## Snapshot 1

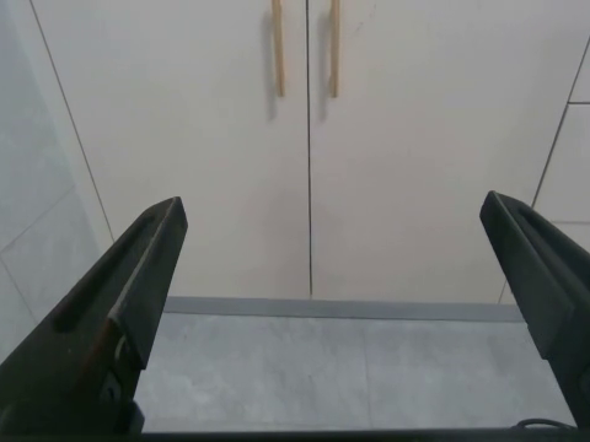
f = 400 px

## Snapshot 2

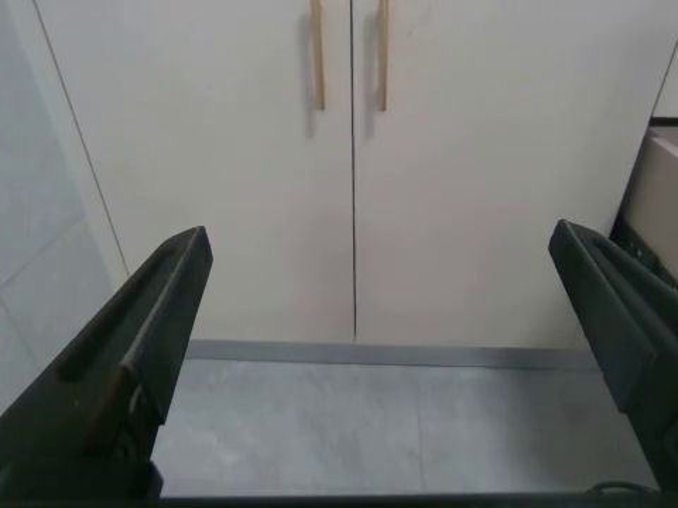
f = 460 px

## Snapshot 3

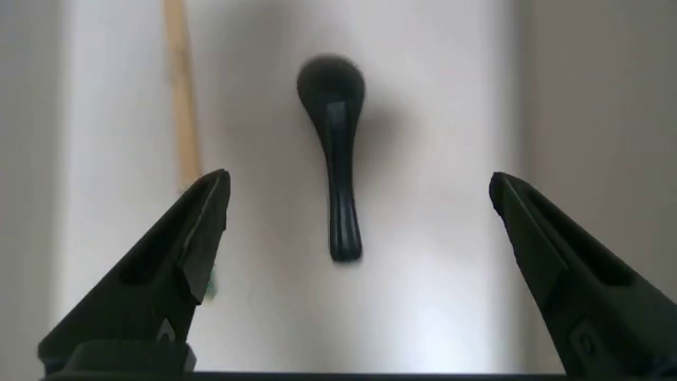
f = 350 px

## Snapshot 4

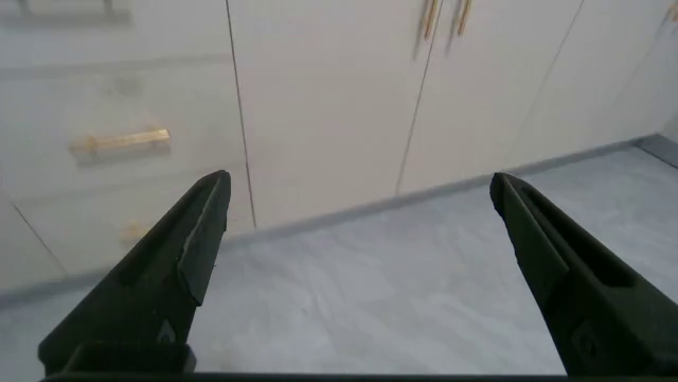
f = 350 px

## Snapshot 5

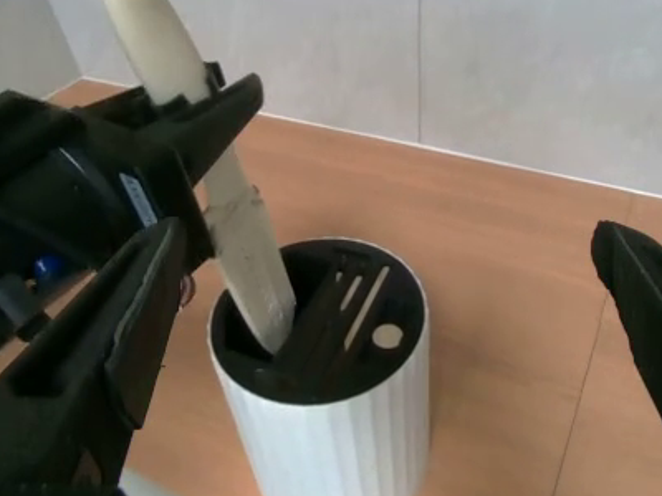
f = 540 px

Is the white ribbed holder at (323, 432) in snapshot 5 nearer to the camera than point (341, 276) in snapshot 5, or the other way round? the white ribbed holder at (323, 432) in snapshot 5
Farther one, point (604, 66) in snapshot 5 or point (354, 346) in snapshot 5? point (604, 66) in snapshot 5
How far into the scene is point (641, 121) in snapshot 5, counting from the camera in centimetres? approximately 63.6 centimeters
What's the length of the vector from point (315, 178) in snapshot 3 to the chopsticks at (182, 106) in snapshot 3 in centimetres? approximately 12.0 centimeters
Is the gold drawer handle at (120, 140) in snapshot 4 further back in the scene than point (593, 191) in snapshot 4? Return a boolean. false
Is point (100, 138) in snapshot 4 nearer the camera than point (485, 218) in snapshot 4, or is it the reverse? point (100, 138) in snapshot 4
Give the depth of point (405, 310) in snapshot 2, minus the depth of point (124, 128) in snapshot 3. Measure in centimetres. 55.0 centimeters
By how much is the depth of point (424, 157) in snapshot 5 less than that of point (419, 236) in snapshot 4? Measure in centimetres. 21.7 centimeters
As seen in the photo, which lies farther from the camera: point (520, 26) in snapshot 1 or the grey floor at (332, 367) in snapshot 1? the grey floor at (332, 367) in snapshot 1
